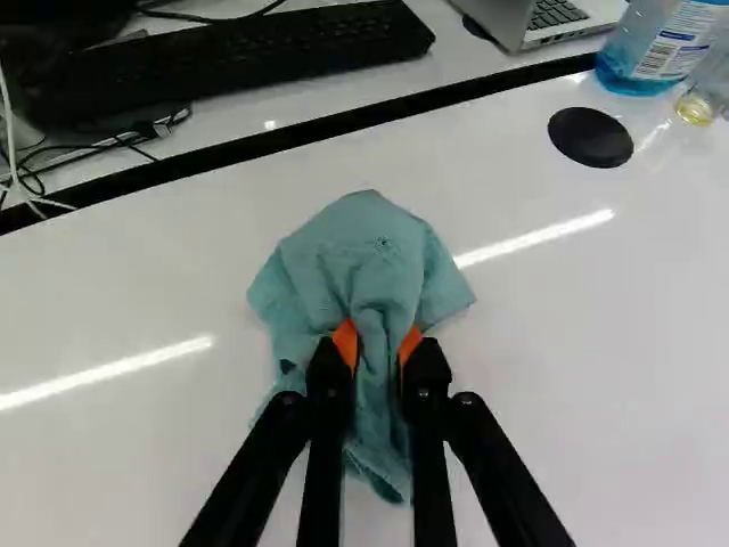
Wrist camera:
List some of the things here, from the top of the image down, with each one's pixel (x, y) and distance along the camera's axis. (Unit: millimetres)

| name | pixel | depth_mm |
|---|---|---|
| black round disc | [469, 23] | 354 |
| silver laptop | [517, 25] | 297 |
| black keyboard | [254, 51] | 292 |
| black round disc | [590, 137] | 286 |

